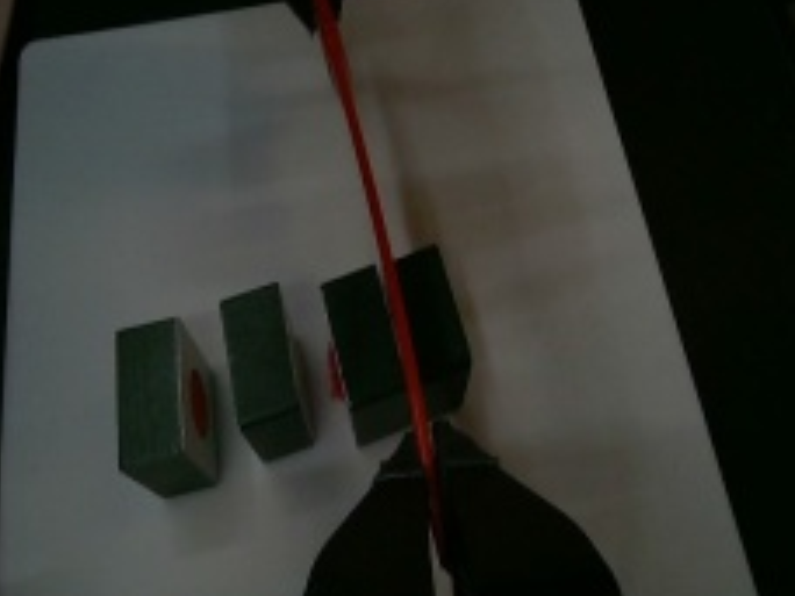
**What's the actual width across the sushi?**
2.2 cm

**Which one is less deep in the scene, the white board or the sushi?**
The sushi

